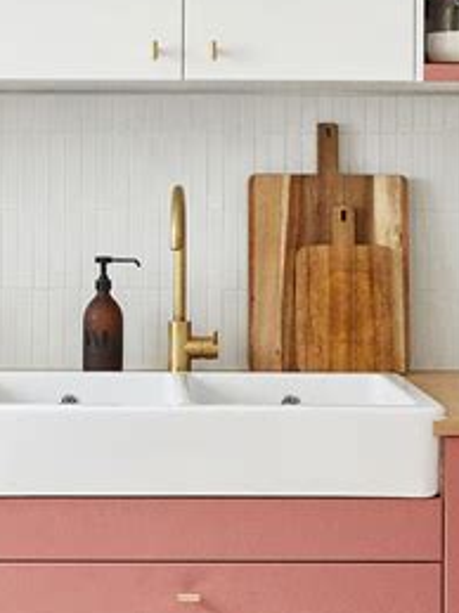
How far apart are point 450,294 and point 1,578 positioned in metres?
1.06

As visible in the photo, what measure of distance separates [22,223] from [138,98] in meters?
0.32

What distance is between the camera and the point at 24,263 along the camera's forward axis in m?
3.05

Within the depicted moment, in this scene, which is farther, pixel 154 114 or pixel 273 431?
pixel 154 114

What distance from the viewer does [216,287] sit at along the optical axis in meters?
3.04

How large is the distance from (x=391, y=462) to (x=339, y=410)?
11cm

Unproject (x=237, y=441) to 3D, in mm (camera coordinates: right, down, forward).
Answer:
(12, 198, 2380)

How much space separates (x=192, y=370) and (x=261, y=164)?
406 millimetres

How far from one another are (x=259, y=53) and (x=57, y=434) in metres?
0.73

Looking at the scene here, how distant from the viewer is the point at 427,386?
9.10 feet

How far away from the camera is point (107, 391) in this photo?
9.39 ft

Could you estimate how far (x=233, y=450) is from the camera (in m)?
2.38

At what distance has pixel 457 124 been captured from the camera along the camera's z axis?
303 centimetres

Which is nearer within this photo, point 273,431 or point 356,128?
point 273,431

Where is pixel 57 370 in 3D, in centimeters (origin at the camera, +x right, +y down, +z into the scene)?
(-32, 12, 303)

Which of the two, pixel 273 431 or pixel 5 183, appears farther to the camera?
pixel 5 183

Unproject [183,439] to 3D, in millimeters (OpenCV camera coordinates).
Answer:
(-67, 194, 2383)

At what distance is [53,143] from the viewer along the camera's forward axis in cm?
306

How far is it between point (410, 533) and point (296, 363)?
2.10ft

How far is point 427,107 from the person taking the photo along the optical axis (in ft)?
9.95

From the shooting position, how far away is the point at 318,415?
2.38 m
